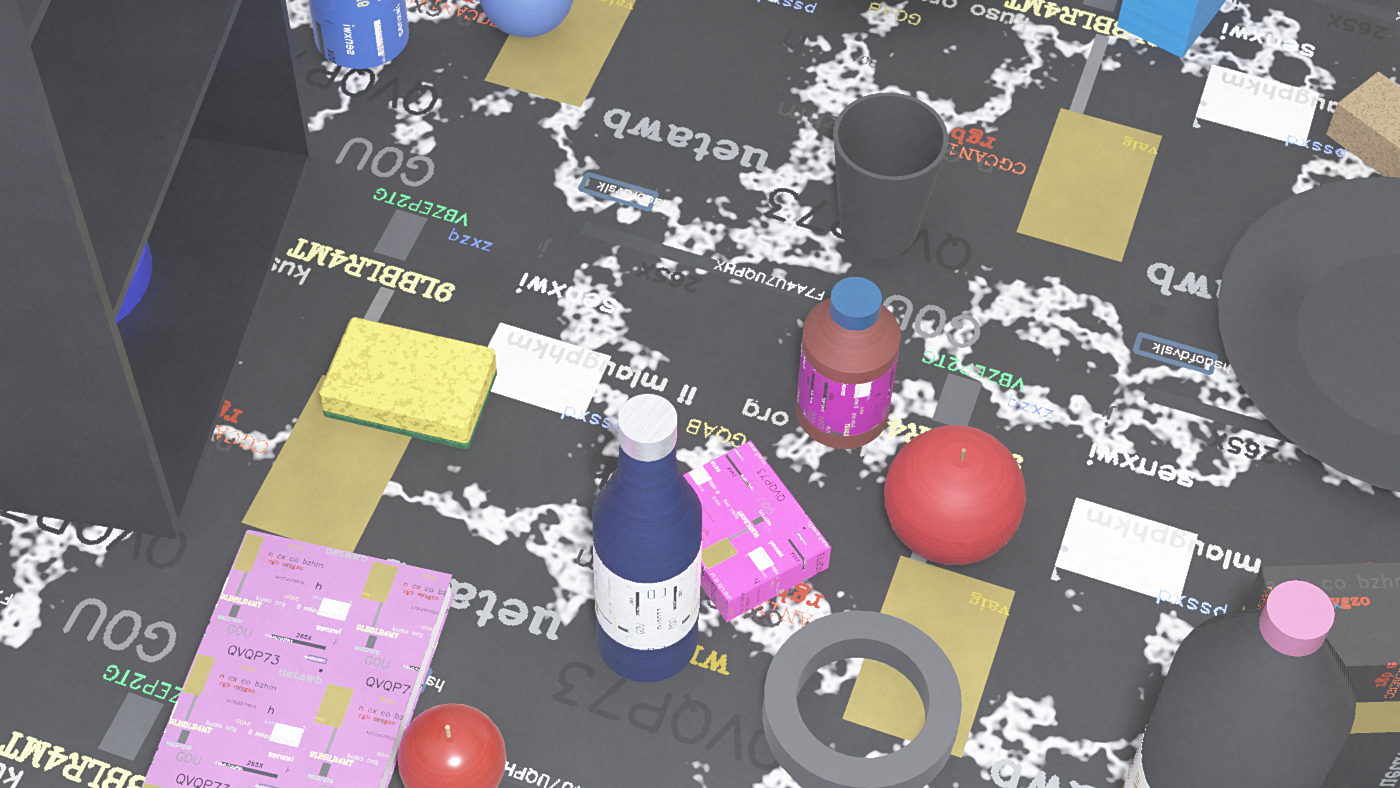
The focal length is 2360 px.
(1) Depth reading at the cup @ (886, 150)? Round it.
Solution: 155 cm
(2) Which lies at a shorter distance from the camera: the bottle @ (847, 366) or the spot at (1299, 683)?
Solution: The spot at (1299, 683)
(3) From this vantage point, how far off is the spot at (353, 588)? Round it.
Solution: 138 cm
